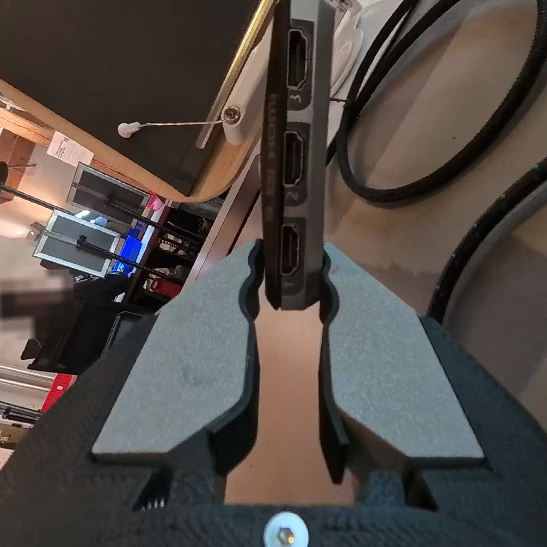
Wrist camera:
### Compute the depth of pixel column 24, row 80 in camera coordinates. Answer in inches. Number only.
11.8

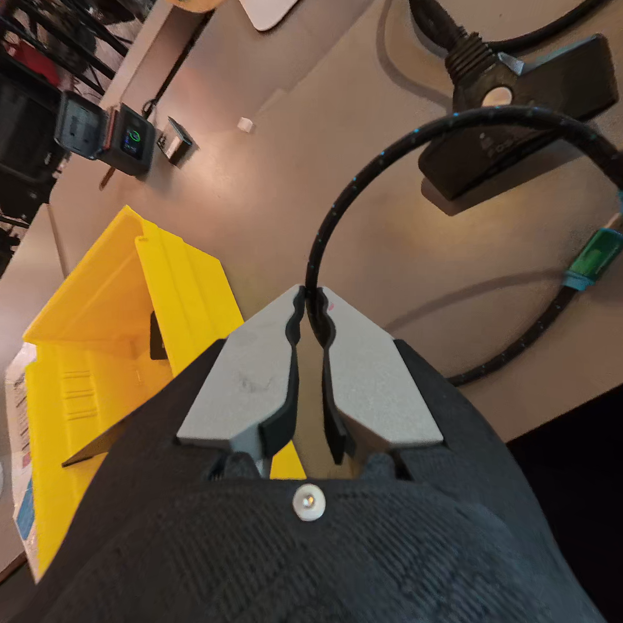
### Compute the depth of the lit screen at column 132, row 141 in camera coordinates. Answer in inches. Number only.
14.8

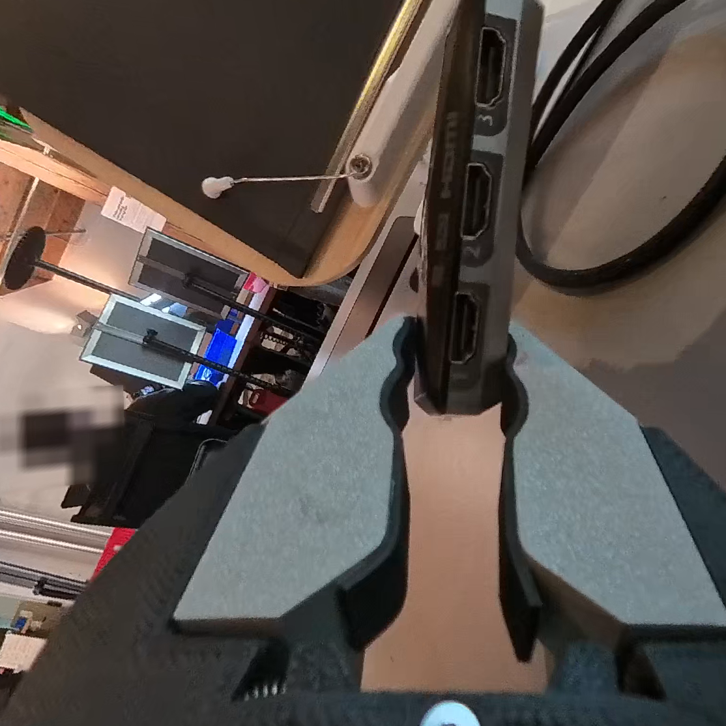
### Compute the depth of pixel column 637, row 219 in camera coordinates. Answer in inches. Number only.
7.6

